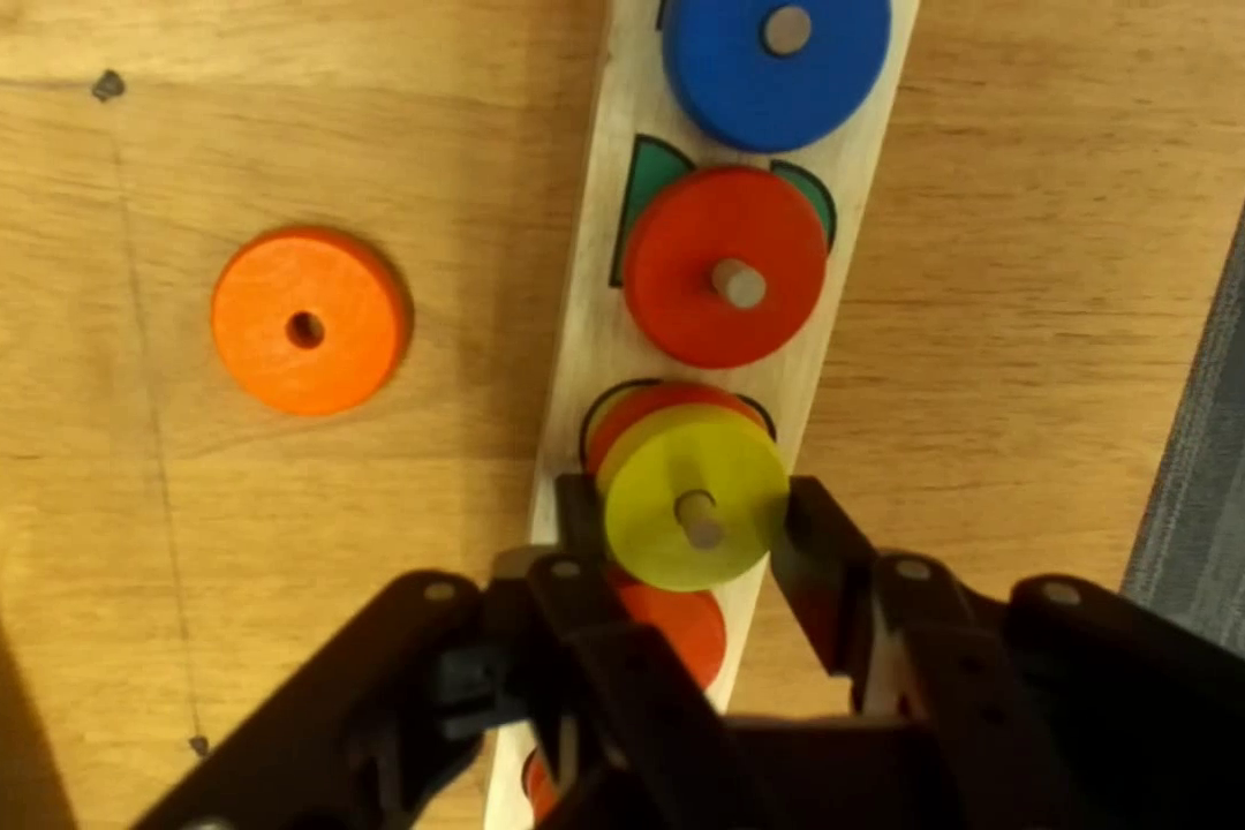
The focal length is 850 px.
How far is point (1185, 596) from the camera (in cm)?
128.1
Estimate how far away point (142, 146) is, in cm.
16.2
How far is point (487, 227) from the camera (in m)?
0.171
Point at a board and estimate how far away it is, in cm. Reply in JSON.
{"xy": [649, 142], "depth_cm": 14.7}
